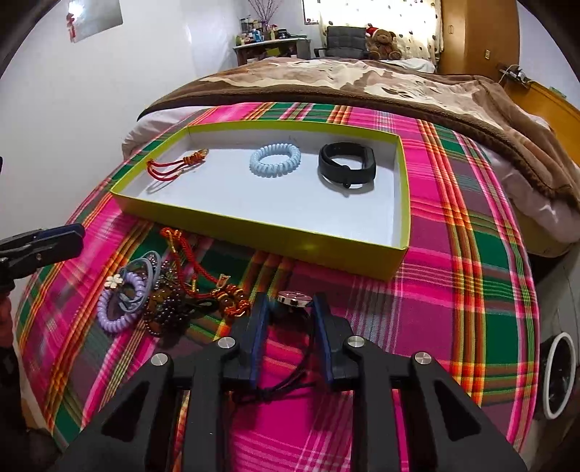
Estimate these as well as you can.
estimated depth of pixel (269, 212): 17 cm
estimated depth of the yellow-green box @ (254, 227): 13 cm
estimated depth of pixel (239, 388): 6 cm
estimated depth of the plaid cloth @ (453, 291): 12 cm
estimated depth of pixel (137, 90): 100 cm
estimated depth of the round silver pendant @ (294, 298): 12 cm
